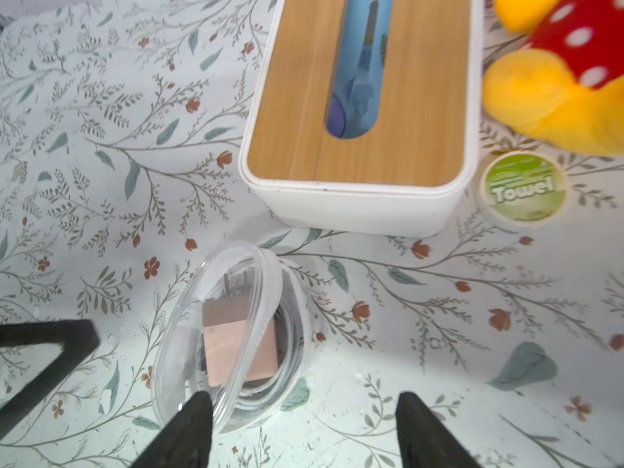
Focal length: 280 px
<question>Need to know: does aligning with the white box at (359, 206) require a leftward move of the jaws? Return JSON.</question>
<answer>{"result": false}</answer>
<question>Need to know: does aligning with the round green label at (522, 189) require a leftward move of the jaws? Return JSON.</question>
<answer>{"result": false}</answer>
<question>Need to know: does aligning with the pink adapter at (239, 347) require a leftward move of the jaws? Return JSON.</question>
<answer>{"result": true}</answer>
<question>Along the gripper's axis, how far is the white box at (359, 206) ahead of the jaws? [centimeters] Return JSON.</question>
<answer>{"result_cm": 8.4}</answer>
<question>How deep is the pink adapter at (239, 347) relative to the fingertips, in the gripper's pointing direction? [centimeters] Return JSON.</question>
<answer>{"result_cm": 5.6}</answer>
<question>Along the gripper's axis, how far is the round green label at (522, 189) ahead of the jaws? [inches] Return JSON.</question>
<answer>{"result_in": 4.0}</answer>
